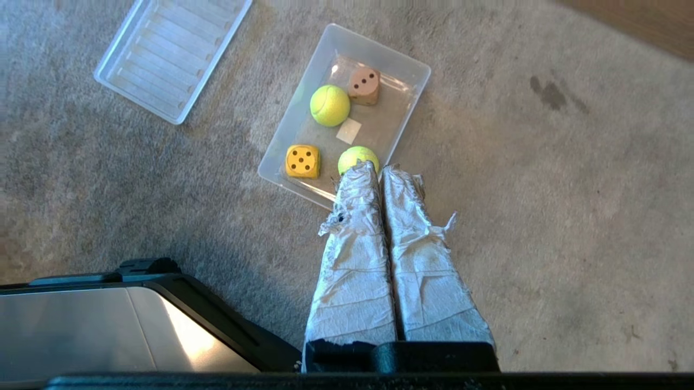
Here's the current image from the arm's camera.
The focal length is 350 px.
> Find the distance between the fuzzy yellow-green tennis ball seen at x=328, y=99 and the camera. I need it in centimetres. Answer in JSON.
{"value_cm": 54}
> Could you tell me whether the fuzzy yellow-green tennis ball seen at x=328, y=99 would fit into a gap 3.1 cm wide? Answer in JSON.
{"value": false}
